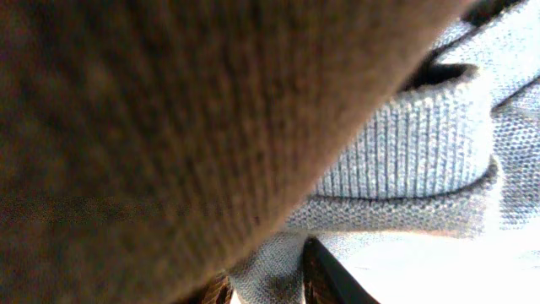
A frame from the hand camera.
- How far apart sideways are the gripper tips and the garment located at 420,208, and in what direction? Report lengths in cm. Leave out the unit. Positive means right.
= 3.8
